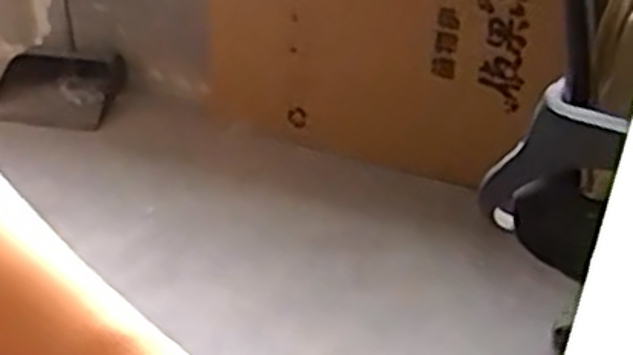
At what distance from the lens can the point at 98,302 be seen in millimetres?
292

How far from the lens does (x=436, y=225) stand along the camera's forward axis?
2.024 metres

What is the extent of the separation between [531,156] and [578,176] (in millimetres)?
72

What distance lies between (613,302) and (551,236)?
0.348 feet

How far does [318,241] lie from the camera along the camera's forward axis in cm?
203.9

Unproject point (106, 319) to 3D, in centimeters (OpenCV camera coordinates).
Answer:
(-6.1, 4.1, 28.9)

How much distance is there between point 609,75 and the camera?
3.420ft

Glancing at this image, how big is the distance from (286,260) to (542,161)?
859 mm

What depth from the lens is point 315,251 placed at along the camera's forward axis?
1.913 m

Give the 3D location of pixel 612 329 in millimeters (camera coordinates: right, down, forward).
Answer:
(359, 185, 1189)

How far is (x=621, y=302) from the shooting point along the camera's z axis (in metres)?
1.144

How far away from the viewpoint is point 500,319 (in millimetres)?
1698

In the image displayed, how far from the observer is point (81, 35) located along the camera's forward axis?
260.5 centimetres

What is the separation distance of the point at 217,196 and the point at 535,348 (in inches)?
32.46

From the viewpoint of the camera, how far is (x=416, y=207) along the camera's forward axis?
6.887ft

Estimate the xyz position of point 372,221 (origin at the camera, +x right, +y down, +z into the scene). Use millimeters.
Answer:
(119, 93, 2099)

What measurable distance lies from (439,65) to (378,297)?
57.6 cm
